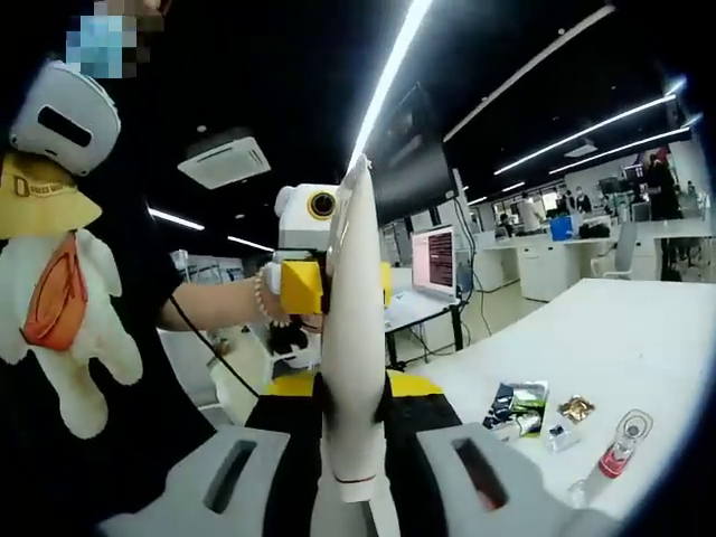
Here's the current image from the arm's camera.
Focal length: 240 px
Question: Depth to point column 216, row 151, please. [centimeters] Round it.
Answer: 201 cm

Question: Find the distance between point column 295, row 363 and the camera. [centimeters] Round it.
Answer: 152 cm

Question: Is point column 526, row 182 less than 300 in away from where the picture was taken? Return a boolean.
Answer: true

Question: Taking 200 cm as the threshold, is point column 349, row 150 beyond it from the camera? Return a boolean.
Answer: true

